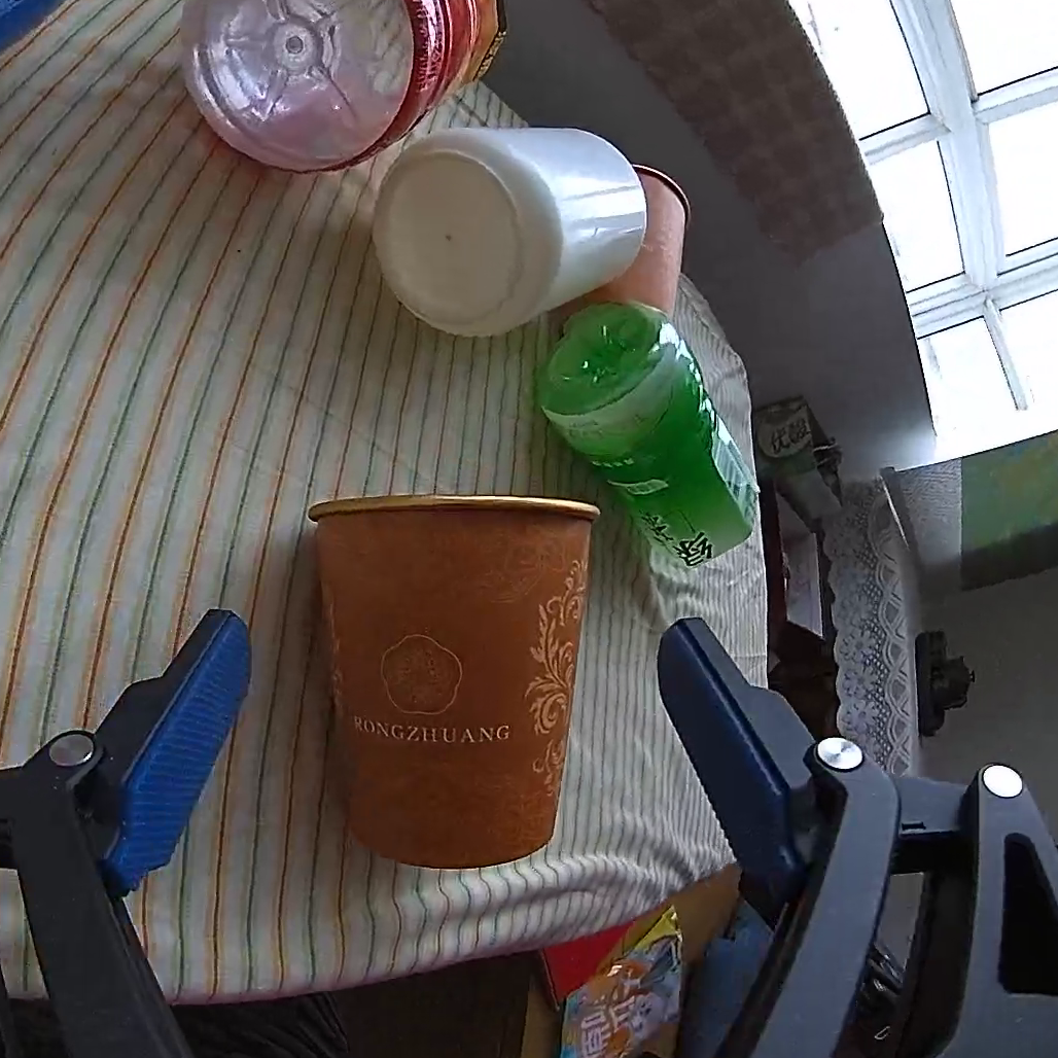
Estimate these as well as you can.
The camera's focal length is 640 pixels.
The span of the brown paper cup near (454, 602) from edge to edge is 0.055 m.
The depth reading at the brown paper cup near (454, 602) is 0.124 m.
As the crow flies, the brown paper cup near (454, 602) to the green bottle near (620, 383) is 0.135 m.
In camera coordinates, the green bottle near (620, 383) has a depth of 0.229 m.
